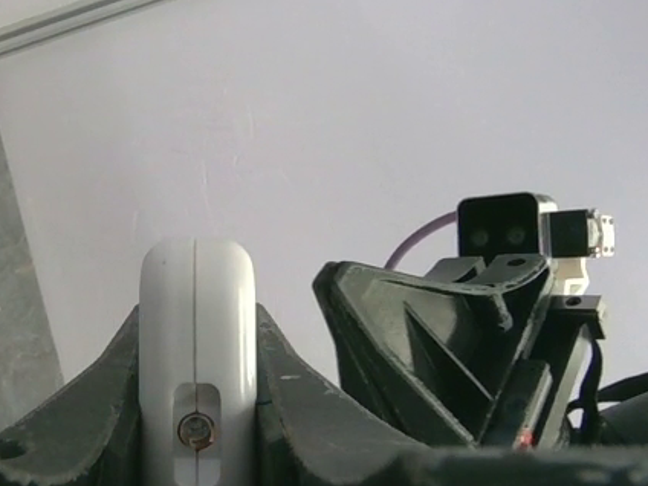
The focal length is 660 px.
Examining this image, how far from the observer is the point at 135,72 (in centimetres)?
87.7

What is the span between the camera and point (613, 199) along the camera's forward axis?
901 mm

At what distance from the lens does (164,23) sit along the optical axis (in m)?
0.89

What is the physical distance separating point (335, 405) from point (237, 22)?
2.885ft

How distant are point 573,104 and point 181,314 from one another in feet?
2.99

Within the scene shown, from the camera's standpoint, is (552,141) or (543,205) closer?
(543,205)

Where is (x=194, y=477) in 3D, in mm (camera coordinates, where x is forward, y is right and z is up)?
(87, -17, -32)

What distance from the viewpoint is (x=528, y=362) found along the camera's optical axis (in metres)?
0.27

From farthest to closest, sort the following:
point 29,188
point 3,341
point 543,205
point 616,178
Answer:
point 616,178
point 29,188
point 3,341
point 543,205

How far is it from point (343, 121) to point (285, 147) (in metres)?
0.08

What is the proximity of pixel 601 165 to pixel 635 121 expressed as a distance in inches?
2.92

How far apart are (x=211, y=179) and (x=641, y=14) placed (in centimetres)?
60.4

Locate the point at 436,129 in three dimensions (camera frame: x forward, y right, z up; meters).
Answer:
(0.897, 0.141, 0.149)

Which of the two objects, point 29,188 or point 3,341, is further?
point 29,188

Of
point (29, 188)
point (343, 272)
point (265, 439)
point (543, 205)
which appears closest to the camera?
point (265, 439)

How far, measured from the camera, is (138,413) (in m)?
0.09

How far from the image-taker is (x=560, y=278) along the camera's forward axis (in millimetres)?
332

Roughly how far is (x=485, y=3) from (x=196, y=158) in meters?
0.44

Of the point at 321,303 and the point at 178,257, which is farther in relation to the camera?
the point at 321,303

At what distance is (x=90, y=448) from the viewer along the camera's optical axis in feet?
0.23

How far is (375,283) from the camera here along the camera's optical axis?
0.745 feet

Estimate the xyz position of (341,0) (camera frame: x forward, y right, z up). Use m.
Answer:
(0.916, 0.020, 0.331)

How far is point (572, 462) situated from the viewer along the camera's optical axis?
38 mm
